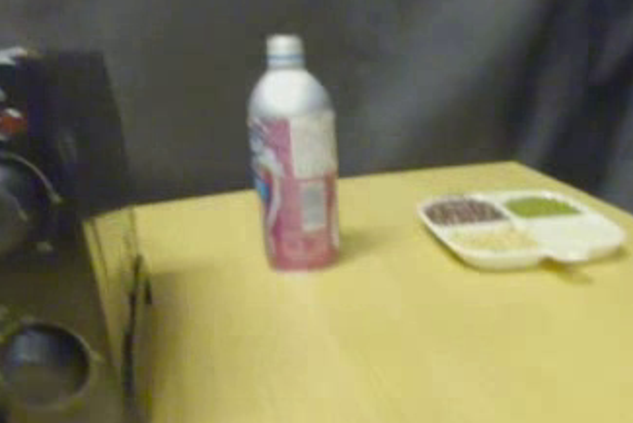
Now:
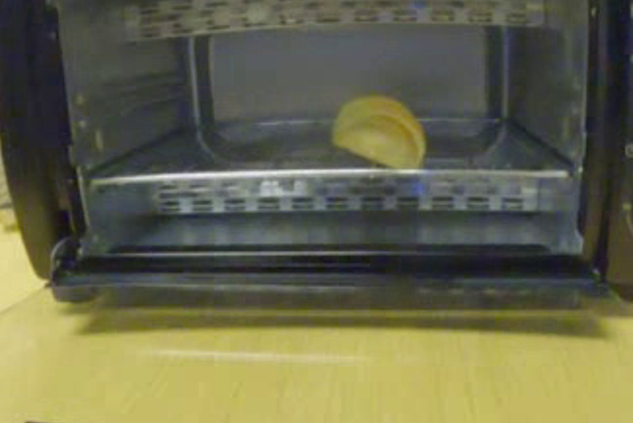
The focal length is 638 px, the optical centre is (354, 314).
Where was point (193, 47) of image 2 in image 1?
out of view
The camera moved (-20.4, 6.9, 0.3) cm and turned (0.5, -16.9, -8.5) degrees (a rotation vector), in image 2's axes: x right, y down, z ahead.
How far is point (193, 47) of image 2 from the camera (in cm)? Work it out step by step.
In image 1: out of view, so can't triangulate
Depth by eye ≈ 42.6 cm
